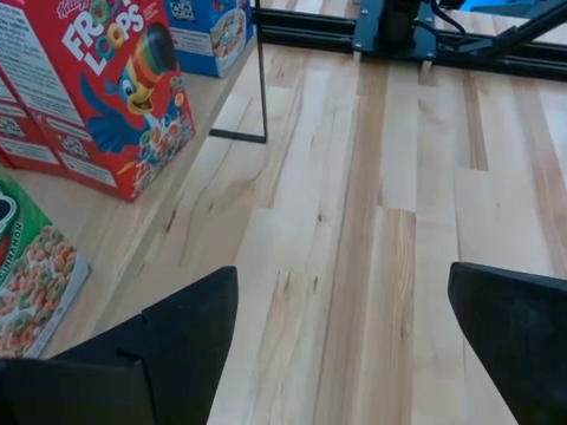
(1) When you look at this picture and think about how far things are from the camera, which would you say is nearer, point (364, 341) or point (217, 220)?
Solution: Point (364, 341).
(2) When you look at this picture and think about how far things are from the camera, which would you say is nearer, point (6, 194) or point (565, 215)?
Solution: Point (6, 194).
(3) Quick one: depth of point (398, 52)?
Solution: Roughly 57.1 cm.
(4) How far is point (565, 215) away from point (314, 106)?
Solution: Roughly 33.6 cm.
